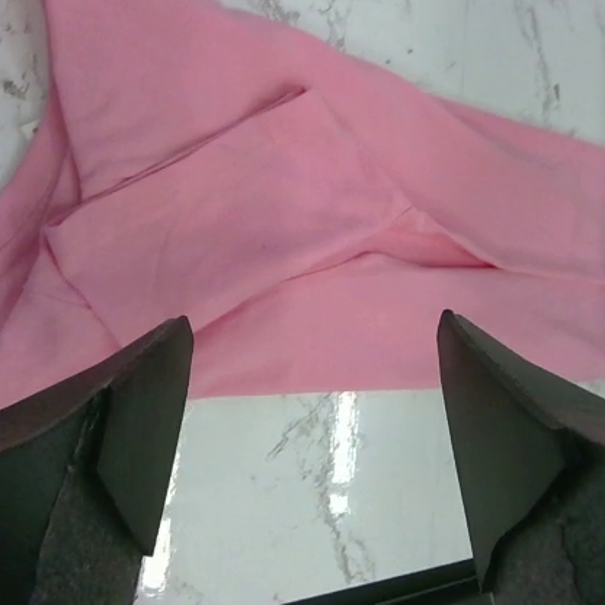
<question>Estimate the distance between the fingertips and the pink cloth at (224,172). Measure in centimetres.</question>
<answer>Roughly 19.9cm.</answer>
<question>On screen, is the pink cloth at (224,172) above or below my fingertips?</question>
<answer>Above.</answer>
